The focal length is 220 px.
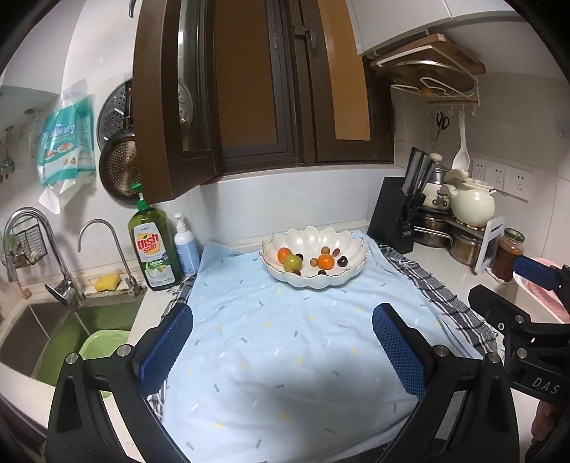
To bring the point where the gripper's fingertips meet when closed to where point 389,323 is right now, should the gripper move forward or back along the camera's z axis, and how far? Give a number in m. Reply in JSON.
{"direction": "back", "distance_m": 0.042}

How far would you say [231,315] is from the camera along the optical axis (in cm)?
43.5

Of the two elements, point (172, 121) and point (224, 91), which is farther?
point (224, 91)

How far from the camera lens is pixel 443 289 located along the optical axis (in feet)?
1.41

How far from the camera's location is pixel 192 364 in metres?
0.32

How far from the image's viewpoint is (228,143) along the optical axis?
0.68 metres

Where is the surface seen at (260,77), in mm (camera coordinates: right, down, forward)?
(-76, -574, 605)

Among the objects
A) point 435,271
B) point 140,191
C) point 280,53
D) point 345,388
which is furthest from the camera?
point 280,53

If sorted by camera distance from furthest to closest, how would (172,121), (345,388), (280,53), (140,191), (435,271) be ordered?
(280,53), (435,271), (140,191), (172,121), (345,388)

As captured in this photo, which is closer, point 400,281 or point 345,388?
point 345,388

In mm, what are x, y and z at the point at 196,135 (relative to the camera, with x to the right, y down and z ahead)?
(-220, -275, 485)

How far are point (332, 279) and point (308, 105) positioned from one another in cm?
54.8

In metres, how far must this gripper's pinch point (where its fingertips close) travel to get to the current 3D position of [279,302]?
0.35

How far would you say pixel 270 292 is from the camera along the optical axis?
0.50 meters

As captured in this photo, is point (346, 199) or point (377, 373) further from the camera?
point (346, 199)

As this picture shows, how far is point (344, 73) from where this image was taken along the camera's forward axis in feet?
1.96

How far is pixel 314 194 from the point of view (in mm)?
667

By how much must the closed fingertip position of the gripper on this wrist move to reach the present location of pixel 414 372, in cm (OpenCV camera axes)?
(5.1, 1.5, -6.8)

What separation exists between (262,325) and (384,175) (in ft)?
2.13

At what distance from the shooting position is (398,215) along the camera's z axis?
0.56 meters

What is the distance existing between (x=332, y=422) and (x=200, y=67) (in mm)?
774

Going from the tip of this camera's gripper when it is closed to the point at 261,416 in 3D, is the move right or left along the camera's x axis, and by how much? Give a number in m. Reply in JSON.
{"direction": "left", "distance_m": 0.028}

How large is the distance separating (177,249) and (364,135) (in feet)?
2.45

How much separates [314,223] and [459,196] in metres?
0.47

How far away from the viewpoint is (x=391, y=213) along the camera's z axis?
0.59m

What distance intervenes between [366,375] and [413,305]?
208 mm

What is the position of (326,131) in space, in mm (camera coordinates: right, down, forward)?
(146, -369, 658)
